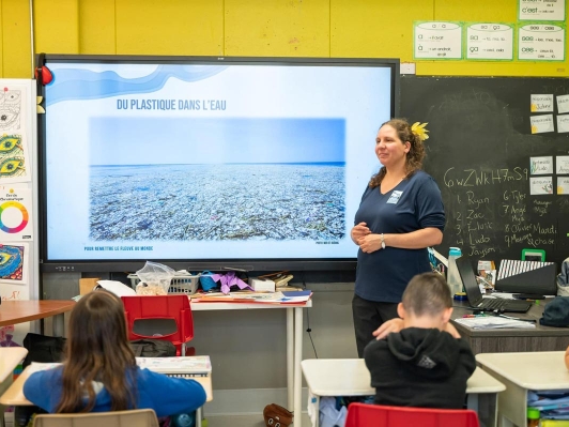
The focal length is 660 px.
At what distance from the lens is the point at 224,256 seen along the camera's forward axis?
4.06 meters

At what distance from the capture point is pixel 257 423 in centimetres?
405

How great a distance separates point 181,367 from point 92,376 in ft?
1.66

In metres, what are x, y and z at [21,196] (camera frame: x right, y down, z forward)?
(-1.53, -0.10, 3.82)

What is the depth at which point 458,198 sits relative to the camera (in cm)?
434

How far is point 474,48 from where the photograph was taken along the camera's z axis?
172 inches

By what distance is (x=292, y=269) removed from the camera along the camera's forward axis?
4075 mm

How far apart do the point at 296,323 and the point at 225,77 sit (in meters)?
1.55

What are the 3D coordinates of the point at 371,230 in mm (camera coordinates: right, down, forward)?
(439, 86, 3318)

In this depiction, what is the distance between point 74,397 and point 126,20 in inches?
113

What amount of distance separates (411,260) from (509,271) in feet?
4.28

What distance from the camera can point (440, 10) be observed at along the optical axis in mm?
4332

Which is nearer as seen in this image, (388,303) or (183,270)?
(388,303)

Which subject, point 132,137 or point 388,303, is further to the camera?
point 132,137

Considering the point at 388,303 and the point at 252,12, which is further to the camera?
the point at 252,12

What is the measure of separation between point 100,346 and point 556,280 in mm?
2939

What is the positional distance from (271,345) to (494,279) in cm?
151

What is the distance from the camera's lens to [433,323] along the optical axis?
216 centimetres

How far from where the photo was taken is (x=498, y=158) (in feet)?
14.3

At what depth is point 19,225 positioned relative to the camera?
3826 millimetres

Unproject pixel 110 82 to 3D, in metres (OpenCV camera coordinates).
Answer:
(-1.05, -0.79, 3.97)
